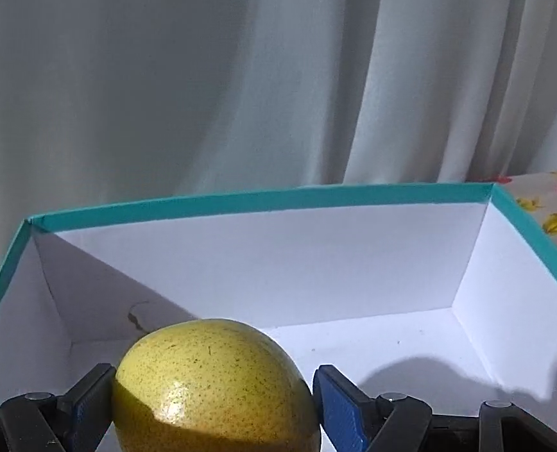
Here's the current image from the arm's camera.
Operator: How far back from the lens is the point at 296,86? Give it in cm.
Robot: 38.2 cm
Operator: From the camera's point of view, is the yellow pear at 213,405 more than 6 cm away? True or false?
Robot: True
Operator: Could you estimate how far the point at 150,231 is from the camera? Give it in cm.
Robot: 25.9 cm
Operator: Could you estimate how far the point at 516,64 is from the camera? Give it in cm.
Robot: 43.8 cm
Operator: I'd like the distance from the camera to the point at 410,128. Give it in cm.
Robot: 43.7 cm
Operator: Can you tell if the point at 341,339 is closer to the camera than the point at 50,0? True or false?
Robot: False
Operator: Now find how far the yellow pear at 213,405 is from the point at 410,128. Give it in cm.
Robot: 38.2 cm
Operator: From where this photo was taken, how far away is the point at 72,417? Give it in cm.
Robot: 9.3 cm
